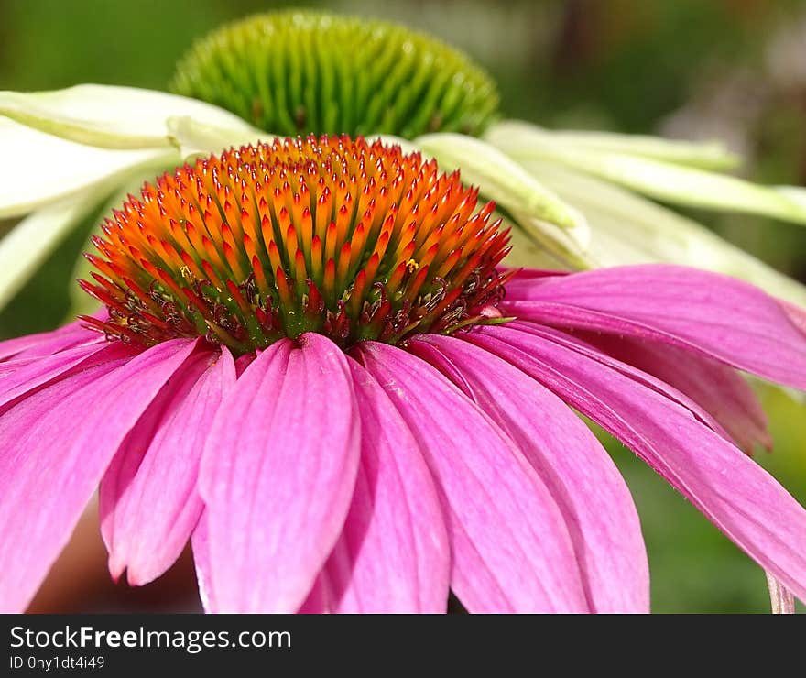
Please estimate how far the white petal seen at x=615, y=144 lies from the green spiky cone seen at x=338, y=77. Roughly is fine. Reply in plain English.
I'd say 1 in.
